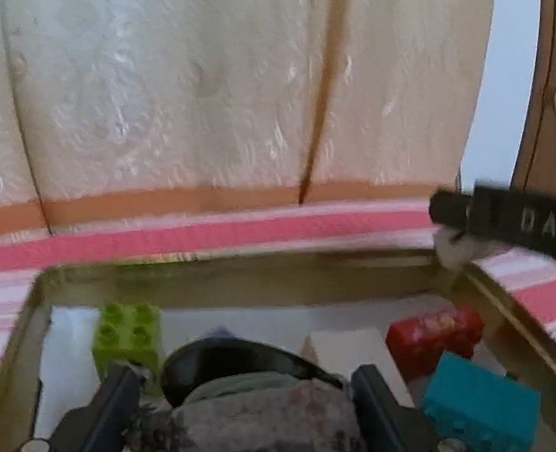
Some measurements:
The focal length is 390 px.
Between the gold tray at 14,365 and the black hair clip at 249,365, the lens is nearest to the black hair clip.
The depth of the green block at 128,330 is 17.0 centimetres.
From the camera's viewpoint, the farther of the teal block at 481,413 and the surface at 486,150 is the surface at 486,150.
Checking the surface at 328,417 against the surface at 536,324, the farther from the camera turns out to be the surface at 536,324.
For the surface at 491,288 versus the surface at 281,382, closer to the camera is the surface at 281,382.
